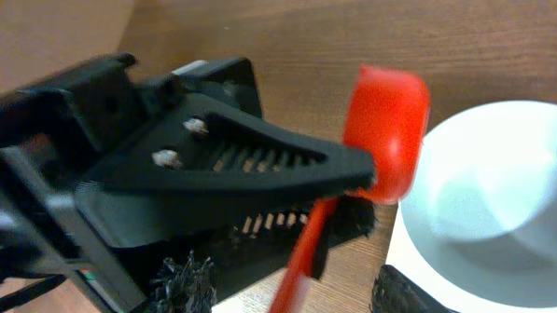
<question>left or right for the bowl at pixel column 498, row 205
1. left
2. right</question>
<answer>2</answer>
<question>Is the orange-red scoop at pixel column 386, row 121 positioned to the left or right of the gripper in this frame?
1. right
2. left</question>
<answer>1</answer>
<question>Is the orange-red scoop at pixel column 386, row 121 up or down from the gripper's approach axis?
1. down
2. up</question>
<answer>2</answer>
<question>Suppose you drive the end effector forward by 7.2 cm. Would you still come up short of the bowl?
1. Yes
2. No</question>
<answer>1</answer>
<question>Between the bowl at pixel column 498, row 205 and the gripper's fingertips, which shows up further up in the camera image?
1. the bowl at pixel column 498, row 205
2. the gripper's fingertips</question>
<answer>1</answer>
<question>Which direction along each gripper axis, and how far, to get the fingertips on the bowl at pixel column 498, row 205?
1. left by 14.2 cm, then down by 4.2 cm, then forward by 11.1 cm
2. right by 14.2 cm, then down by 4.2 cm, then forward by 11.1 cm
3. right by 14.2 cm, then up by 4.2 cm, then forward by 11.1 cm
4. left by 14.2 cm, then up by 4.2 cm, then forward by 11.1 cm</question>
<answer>2</answer>
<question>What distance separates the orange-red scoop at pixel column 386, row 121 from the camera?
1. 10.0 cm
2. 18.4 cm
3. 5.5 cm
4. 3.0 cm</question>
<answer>1</answer>
